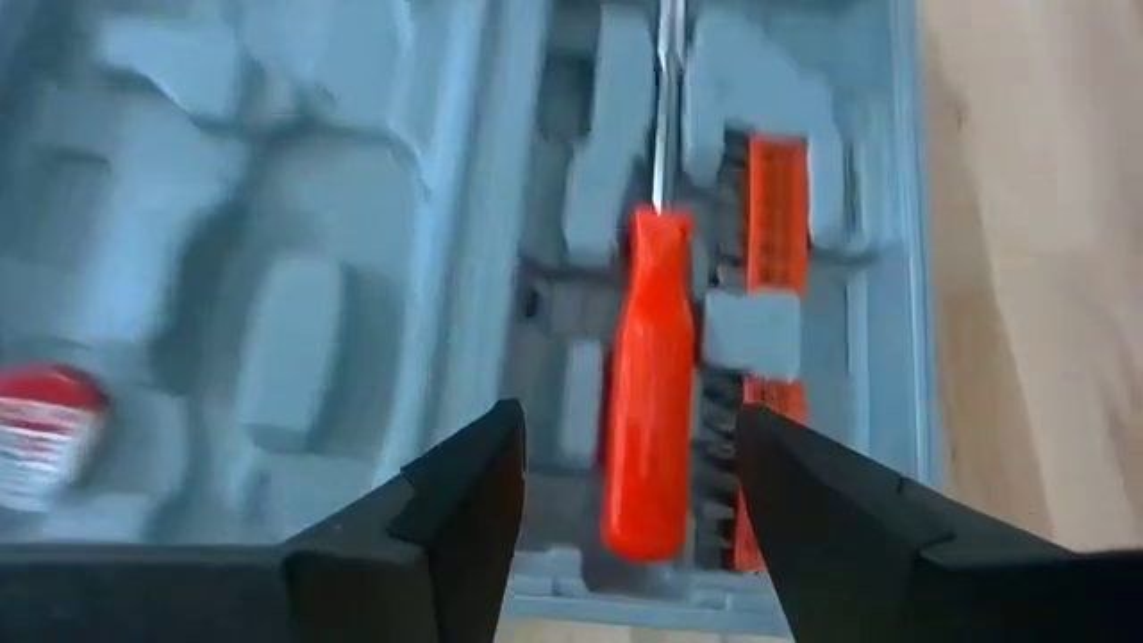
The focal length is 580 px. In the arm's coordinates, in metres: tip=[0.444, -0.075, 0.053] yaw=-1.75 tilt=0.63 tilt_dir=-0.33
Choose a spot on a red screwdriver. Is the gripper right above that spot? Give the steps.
Red screwdriver: at (647, 406)
Going straight down, the gripper lands at: (600, 443)
Error right in the picture: about 0.012 m
Error up in the picture: about 0.008 m
Picture right, in the arm's axes = (cos(yaw), sin(yaw)) = (cos(-1.75), sin(-1.75)) = (-0.178, -0.984)
Picture up, in the arm's axes = (-sin(yaw), cos(yaw)) = (0.984, -0.178)
Move = error right * picture right + error up * picture up = 0.012 * (-0.178, -0.984) + 0.008 * (0.984, -0.178) = (0.006, -0.013) m
Target = tip + move = (0.444, -0.075) + (0.006, -0.013) = (0.450, -0.088) m
Length of the move = sqrt(0.006^2 + (-0.013)^2) = 0.014 m
Lined up (within 0.02 m)? 0.014 < 0.02, so yes
